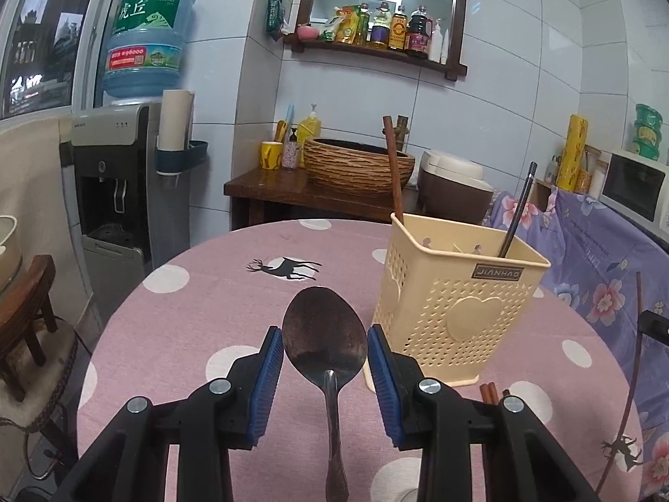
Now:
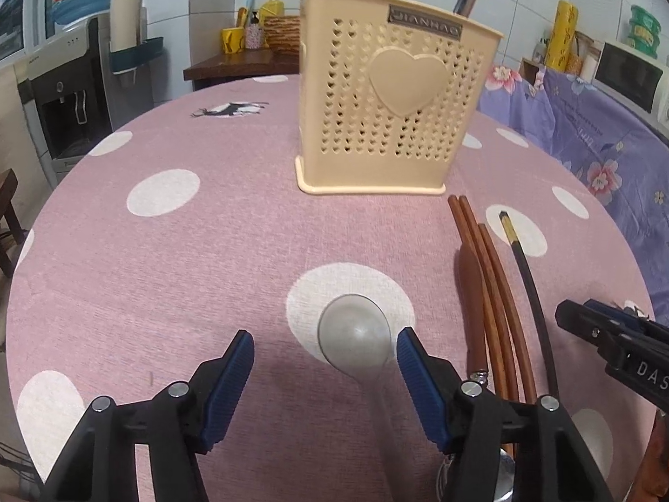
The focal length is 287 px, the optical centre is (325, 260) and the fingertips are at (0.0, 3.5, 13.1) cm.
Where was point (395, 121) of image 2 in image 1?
[455, 344]
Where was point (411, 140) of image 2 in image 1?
[462, 354]
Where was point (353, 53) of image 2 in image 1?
[439, 304]
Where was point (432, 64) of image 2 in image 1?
[493, 303]
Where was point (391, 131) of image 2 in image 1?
[450, 350]
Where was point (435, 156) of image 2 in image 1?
[477, 360]
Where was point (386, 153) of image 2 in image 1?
[442, 364]
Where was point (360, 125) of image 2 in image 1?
[428, 349]
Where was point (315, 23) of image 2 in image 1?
[417, 281]
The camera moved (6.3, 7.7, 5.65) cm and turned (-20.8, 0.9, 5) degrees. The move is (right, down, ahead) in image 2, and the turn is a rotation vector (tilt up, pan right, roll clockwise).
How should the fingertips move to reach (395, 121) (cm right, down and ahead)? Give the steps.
In image 1: (455, 344)
Lens distortion: too large to triangulate
Depth ≈ 18.0 cm
Right of the camera ≈ 4.9 cm
Down from the camera ≈ -9.7 cm
From the fingertips = (right, down, depth) − fingertips = (4.9, -9.7, 18.0) − (0.0, 3.5, 13.1) = (4.9, -13.2, 4.9) cm
Between the fingers? no
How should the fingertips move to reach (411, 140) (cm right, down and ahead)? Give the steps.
In image 1: (462, 354)
Lens distortion: too large to triangulate
Depth ≈ 19.4 cm
Right of the camera ≈ 6.4 cm
Down from the camera ≈ -8.9 cm
From the fingertips = (right, down, depth) − fingertips = (6.4, -8.9, 19.4) − (0.0, 3.5, 13.1) = (6.4, -12.4, 6.3) cm
Between the fingers? no
